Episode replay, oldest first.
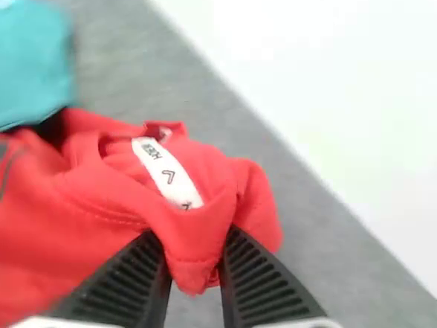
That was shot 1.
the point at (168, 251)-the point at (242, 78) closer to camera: point at (168, 251)
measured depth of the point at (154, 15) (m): 0.379
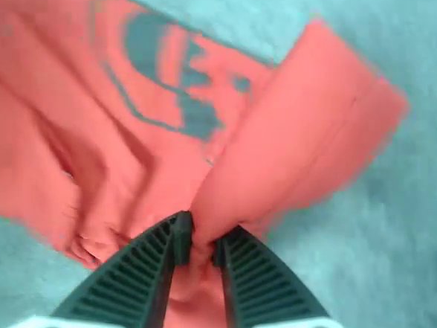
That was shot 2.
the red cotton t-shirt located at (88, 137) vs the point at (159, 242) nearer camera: point at (159, 242)
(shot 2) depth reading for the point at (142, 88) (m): 0.175
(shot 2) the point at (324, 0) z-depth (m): 0.169
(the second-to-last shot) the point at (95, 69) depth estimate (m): 0.337
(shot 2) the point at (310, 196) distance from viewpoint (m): 0.176
